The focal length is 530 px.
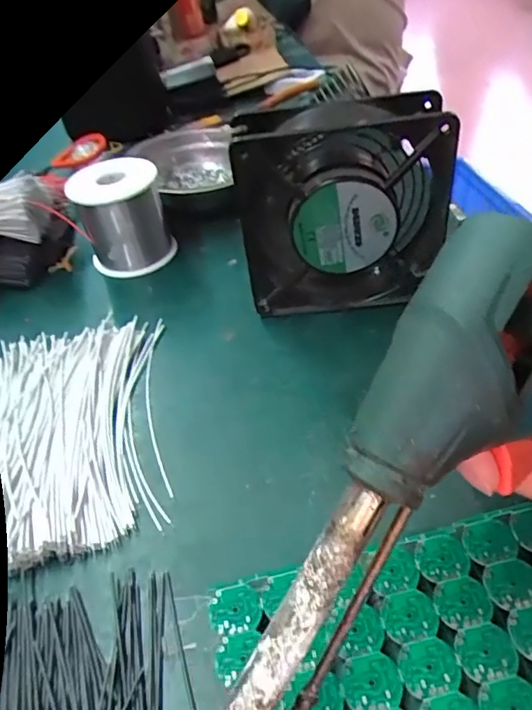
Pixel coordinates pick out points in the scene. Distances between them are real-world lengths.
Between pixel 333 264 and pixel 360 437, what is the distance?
19.5 cm

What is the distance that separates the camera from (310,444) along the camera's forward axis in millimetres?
279

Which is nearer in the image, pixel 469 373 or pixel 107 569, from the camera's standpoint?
pixel 469 373

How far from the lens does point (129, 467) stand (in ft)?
0.903

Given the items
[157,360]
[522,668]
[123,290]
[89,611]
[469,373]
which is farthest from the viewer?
[123,290]

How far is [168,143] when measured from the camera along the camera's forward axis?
20.26 inches

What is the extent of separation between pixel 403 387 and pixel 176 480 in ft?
0.505

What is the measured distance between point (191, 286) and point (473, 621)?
28.0 cm

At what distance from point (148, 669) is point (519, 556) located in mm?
154

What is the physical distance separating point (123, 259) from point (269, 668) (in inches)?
12.75

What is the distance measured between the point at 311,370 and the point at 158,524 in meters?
0.126

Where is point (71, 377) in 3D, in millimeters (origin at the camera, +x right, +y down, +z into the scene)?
(-114, 13, 312)

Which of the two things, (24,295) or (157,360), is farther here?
(24,295)

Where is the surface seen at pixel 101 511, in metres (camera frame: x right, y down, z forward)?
(-0.078, 0.075, 0.254)

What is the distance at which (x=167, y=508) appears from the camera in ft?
0.839

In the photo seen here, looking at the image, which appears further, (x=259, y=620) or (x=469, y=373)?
(x=259, y=620)

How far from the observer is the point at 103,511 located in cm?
25.4

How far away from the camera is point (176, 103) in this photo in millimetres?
651

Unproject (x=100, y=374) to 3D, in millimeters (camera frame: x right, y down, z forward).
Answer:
(-99, 12, 319)

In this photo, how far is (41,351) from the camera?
0.335 m

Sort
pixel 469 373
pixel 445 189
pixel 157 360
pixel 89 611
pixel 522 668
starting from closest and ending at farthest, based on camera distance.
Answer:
pixel 469 373 → pixel 522 668 → pixel 89 611 → pixel 445 189 → pixel 157 360

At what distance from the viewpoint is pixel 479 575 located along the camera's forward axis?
0.700ft

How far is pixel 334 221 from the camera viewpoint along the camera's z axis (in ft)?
1.010
